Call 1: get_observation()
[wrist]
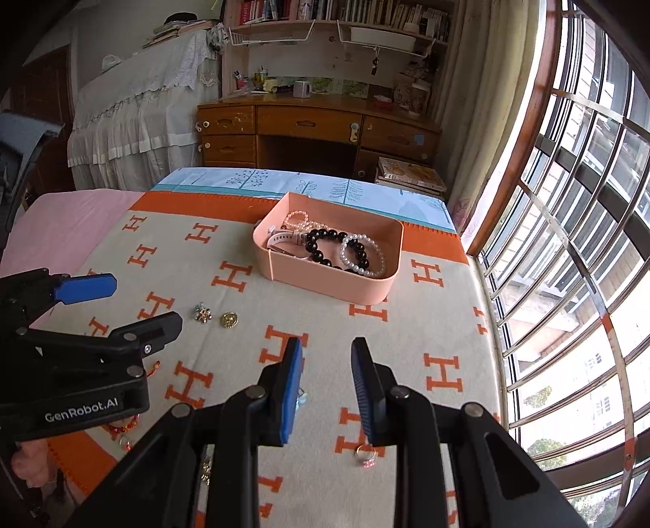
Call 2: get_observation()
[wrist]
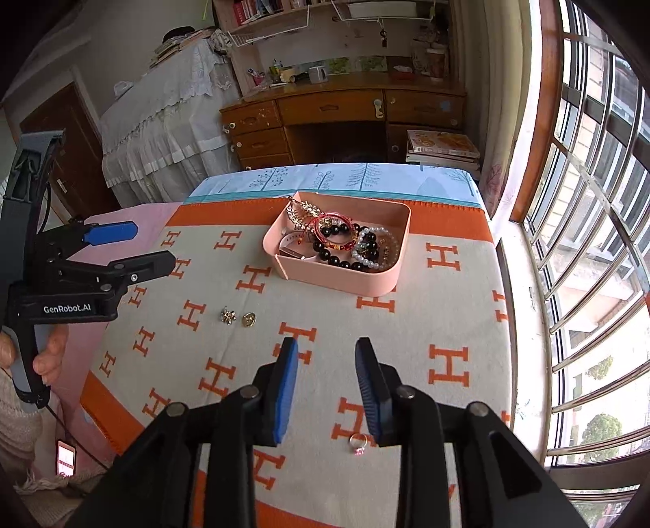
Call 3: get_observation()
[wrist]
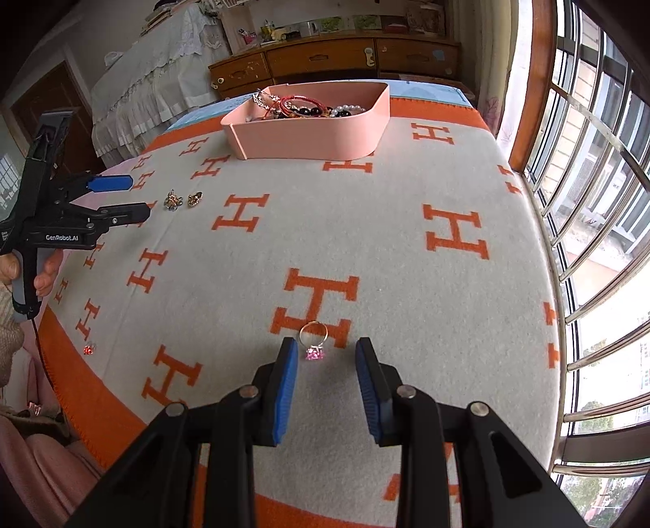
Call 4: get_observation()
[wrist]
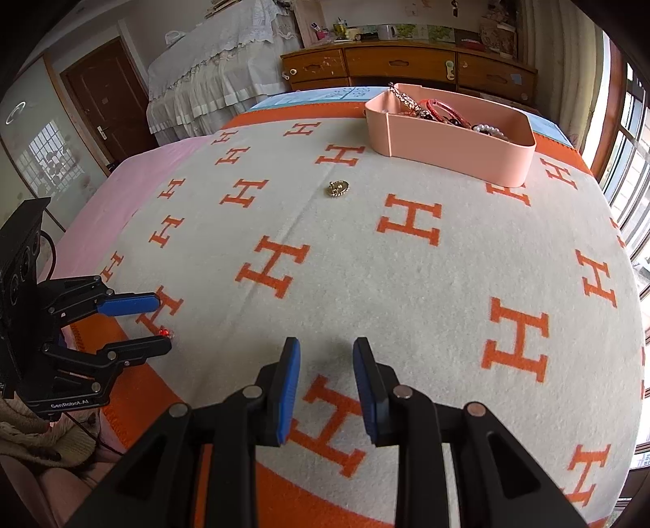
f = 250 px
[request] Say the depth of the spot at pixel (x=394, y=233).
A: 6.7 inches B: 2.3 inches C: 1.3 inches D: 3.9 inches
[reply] A
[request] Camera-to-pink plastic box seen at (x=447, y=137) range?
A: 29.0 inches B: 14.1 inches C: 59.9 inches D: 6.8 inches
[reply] D
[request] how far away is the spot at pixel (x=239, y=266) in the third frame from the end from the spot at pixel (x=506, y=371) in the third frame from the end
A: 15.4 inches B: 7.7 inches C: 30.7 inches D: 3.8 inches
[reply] A
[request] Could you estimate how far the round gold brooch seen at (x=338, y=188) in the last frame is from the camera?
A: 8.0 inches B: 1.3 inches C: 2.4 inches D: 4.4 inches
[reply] A
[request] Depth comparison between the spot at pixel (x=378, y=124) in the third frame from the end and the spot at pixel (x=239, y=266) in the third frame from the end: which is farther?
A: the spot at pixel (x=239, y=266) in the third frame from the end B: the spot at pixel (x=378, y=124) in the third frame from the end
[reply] B
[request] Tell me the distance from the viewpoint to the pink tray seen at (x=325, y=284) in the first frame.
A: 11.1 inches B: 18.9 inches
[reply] A
